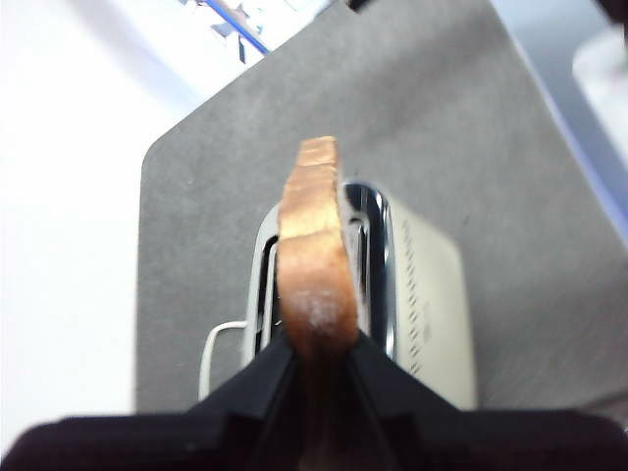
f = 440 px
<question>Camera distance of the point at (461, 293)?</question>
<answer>45.3 centimetres</answer>
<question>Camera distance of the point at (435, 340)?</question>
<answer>37.7 centimetres</answer>
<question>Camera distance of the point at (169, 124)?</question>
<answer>113.5 centimetres</answer>
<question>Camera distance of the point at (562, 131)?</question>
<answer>47.7 centimetres</answer>
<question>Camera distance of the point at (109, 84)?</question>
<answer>103.4 centimetres</answer>
